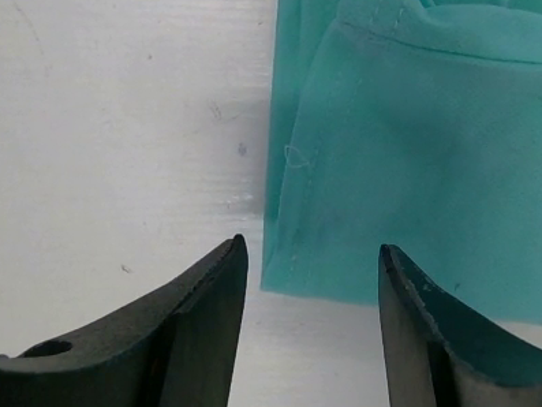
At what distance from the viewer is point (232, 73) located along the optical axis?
0.574 feet

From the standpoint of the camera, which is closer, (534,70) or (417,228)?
(534,70)

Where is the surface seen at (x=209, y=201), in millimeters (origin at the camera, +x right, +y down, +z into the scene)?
(-21, -1, 193)

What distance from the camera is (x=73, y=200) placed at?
7.85 inches

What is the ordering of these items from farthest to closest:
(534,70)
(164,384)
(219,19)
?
(219,19), (534,70), (164,384)

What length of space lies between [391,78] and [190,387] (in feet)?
0.35

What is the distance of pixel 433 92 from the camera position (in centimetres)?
15.8

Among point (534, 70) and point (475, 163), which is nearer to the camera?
point (534, 70)

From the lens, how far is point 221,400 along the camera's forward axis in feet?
0.41

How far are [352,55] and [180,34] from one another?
0.06 metres

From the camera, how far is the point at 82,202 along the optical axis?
7.85 inches

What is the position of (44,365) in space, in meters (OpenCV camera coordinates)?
(-0.026, 0.019, 0.066)

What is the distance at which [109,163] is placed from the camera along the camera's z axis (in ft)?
0.63

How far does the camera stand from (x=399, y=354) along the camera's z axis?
104mm

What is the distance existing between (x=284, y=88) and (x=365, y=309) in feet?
0.29

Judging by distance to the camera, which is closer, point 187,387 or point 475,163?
point 187,387

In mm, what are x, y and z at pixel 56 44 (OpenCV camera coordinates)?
(-69, -52, 180)

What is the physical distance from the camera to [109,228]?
0.20 meters

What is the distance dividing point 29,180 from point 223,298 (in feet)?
0.36

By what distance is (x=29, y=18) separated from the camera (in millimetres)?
178

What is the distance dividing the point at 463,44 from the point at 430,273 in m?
0.09

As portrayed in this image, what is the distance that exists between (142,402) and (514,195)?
0.15 m

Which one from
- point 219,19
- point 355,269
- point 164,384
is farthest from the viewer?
point 355,269
